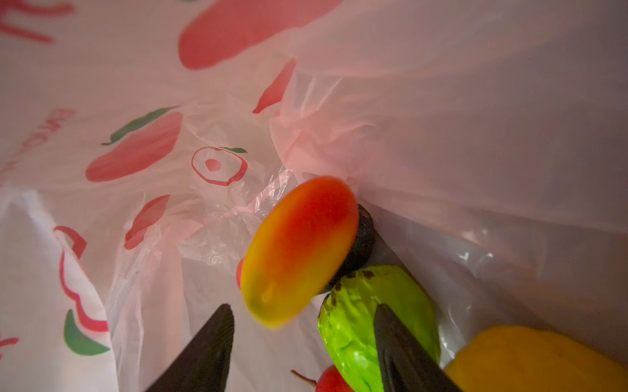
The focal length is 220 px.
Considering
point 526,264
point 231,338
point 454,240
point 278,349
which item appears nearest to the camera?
point 231,338

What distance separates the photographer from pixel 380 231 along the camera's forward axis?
6.81 inches

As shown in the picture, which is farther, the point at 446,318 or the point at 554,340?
the point at 446,318

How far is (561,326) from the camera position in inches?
4.07

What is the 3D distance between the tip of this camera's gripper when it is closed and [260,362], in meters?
0.249

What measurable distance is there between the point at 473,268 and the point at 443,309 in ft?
0.103

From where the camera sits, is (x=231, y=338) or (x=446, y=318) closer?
(x=231, y=338)

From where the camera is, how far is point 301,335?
229 millimetres

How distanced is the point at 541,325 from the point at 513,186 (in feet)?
0.214

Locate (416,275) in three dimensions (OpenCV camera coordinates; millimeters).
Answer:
(76, 55, 151)

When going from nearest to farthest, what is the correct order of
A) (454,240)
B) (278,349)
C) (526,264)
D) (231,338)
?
(231,338) → (526,264) → (454,240) → (278,349)

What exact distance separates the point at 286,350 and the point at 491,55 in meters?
0.299

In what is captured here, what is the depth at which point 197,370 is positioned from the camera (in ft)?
0.203

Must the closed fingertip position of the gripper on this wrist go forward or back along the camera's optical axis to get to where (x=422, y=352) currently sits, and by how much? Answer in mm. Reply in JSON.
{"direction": "back", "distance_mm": 27}

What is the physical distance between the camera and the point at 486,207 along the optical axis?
126mm

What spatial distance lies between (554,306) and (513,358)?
40 mm

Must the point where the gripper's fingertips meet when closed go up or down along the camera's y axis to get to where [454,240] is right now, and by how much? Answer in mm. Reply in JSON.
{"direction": "up", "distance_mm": 21}

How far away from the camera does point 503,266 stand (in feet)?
0.392

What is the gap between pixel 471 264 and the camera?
13.0cm

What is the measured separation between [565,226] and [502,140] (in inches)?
1.88

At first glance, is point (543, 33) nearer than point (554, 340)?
No

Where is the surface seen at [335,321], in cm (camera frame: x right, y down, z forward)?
(1.6, 6.9, 12.2)

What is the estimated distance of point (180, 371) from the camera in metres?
0.060

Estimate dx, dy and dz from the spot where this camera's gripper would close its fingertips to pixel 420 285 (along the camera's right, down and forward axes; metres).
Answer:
(0.079, 0.011, 0.055)

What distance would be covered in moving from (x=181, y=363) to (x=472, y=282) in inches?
5.85

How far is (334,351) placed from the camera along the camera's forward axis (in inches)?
4.77

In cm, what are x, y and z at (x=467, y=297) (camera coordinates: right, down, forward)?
(9.5, 6.0, 13.0)
